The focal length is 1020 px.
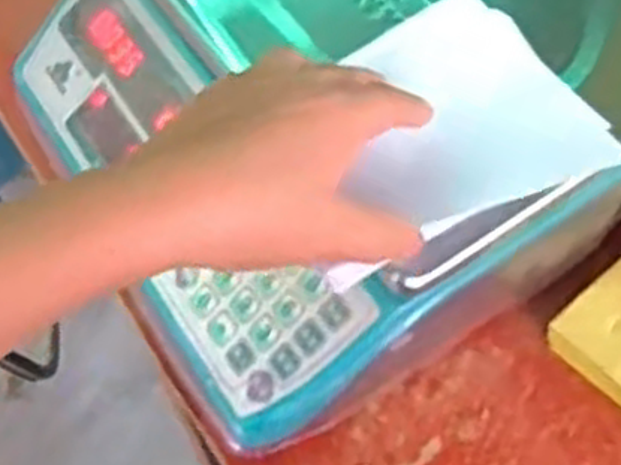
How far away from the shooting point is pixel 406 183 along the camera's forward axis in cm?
45.0

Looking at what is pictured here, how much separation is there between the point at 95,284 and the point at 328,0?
0.244 m

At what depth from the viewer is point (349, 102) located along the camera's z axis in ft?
1.322

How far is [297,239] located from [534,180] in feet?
0.435

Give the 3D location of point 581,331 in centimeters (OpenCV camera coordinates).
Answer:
(13.6, 4.8, 52.3)

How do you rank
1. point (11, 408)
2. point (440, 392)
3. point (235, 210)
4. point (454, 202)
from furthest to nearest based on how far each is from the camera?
point (11, 408)
point (440, 392)
point (454, 202)
point (235, 210)

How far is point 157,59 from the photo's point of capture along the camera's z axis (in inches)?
22.03

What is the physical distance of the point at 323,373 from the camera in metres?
0.480

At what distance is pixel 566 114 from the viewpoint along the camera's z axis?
1.574 feet

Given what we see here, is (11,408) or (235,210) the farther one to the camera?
(11,408)

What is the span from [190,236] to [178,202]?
0.52 inches

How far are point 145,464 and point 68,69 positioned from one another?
0.942 metres

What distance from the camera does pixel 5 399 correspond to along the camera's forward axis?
1407mm

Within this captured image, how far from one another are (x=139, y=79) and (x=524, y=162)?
0.226 meters

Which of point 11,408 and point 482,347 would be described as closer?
point 482,347

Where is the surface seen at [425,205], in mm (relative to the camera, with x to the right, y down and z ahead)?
(50, -13, 447)

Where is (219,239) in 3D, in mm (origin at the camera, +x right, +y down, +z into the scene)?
(-33, 2, 373)

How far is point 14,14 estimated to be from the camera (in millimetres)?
709

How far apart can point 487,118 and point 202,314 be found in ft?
0.557

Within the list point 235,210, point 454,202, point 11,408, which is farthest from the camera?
point 11,408

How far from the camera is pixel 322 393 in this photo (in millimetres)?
483

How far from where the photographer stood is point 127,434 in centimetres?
144.0
